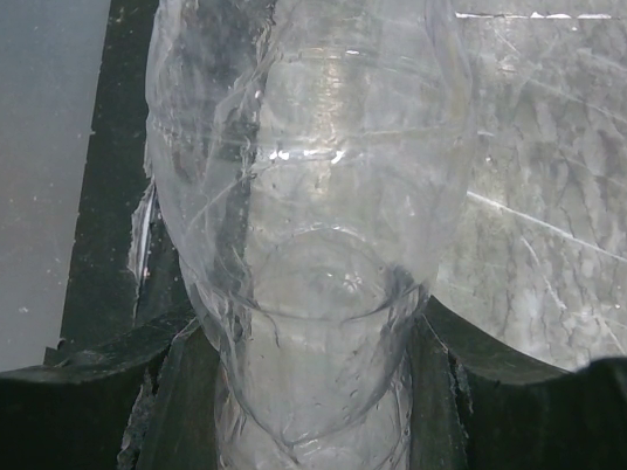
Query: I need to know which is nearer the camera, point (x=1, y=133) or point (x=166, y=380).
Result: Point (x=166, y=380) is closest.
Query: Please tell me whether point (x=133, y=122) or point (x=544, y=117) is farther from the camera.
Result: Probably point (x=133, y=122).
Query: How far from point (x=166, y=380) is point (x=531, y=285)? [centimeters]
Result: Around 23.2 centimeters, point to point.
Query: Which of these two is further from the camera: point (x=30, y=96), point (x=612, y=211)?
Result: That's point (x=30, y=96).
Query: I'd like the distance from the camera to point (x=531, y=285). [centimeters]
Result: Its depth is about 25.8 centimeters.
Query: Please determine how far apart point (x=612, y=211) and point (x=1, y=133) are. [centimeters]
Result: They're about 40.8 centimeters apart.
